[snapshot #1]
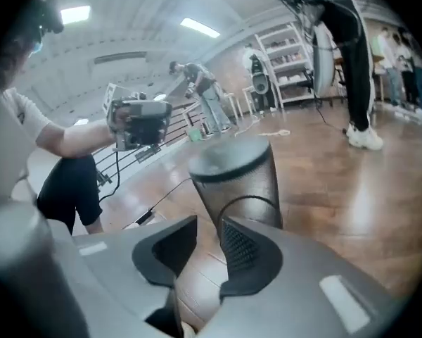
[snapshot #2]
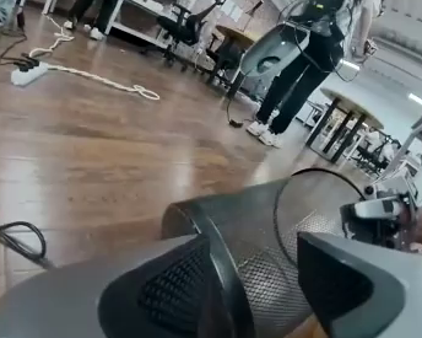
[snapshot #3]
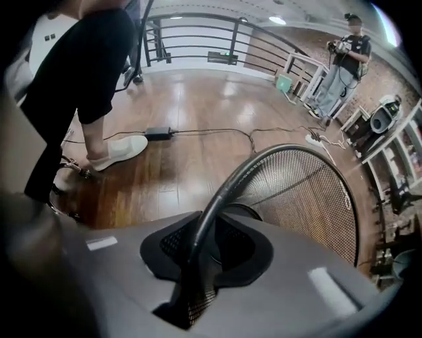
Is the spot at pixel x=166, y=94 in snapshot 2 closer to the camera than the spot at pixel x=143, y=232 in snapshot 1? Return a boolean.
False

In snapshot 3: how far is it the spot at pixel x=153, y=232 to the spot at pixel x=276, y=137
0.599 m

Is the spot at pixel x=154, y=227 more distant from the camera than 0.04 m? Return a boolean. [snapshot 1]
True

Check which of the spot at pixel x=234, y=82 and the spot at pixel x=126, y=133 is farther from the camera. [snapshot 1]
The spot at pixel x=234, y=82

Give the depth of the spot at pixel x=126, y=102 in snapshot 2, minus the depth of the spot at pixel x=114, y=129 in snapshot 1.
0.559 m

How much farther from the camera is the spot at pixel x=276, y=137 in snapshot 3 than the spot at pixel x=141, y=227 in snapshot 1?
0.400 m

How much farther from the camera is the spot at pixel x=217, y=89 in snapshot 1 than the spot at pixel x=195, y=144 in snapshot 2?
0.831 m

